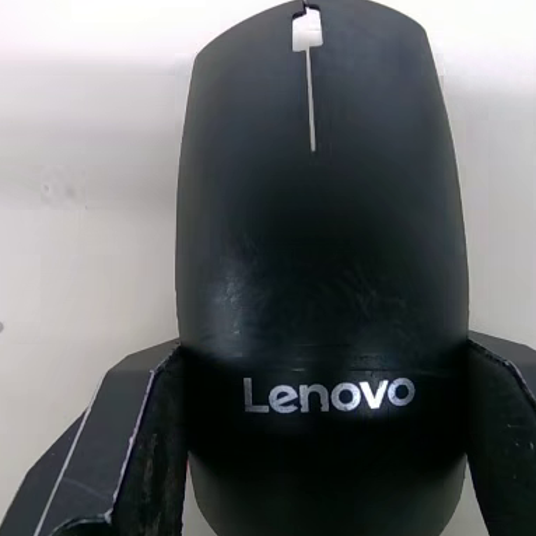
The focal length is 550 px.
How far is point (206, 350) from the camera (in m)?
0.09
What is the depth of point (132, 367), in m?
0.08
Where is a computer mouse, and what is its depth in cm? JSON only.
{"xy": [322, 272], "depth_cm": 8.5}
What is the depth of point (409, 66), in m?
0.11
